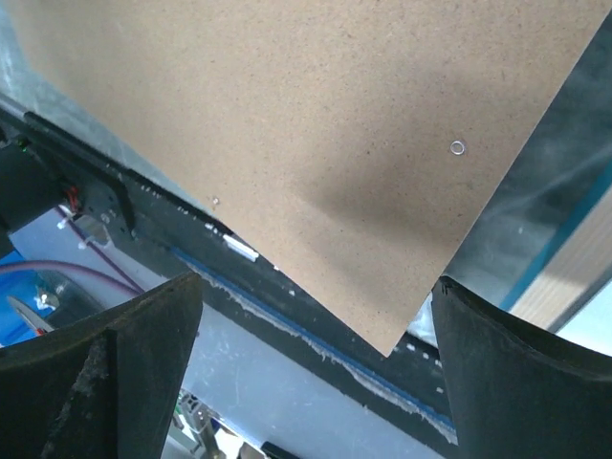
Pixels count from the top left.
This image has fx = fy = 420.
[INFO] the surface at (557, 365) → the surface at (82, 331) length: 9.2 centimetres
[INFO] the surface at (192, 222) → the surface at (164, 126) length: 9.2 centimetres
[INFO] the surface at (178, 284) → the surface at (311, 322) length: 19.3 centimetres
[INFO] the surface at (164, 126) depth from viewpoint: 24.1 centimetres
